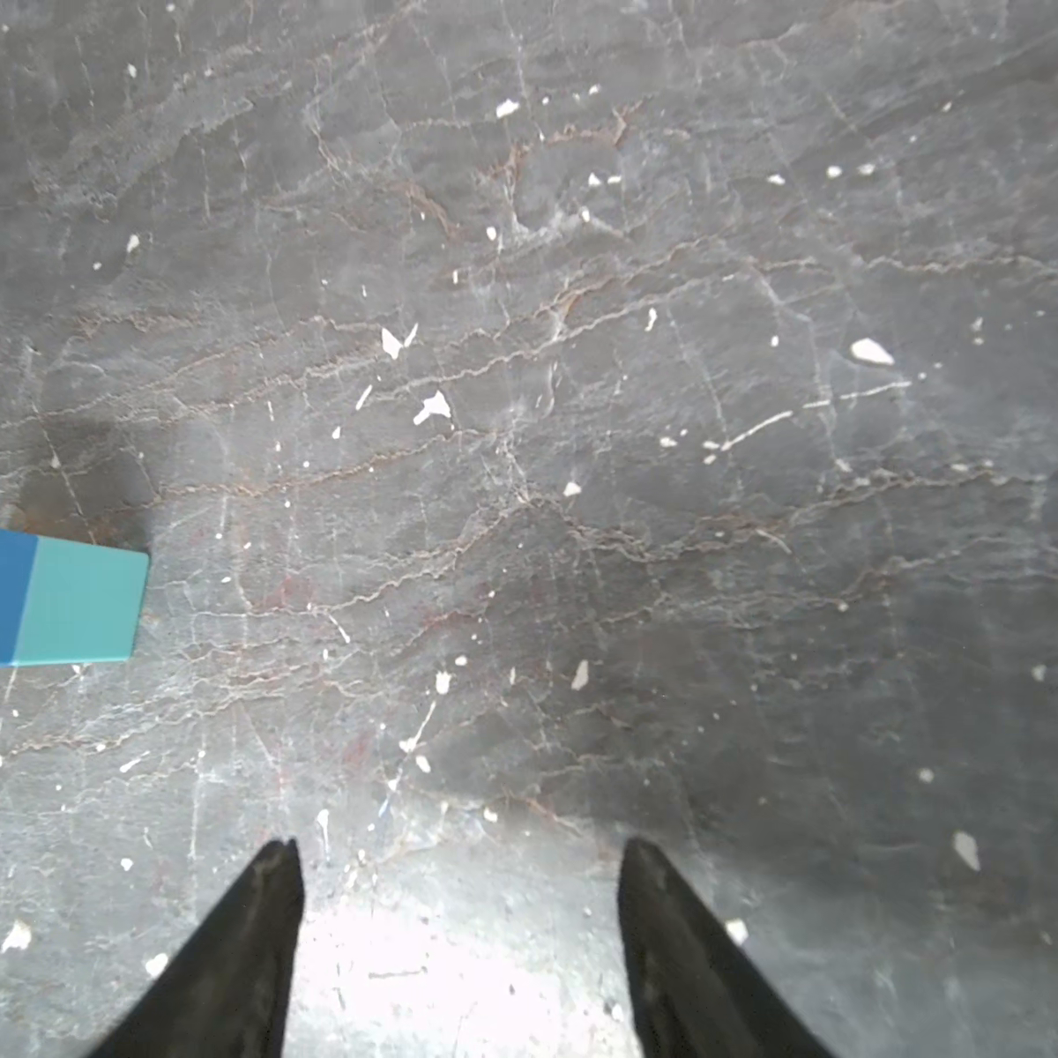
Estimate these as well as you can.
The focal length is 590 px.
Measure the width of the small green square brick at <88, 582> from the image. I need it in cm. 3.2 centimetres.
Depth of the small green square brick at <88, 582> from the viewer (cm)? 16.9 centimetres.
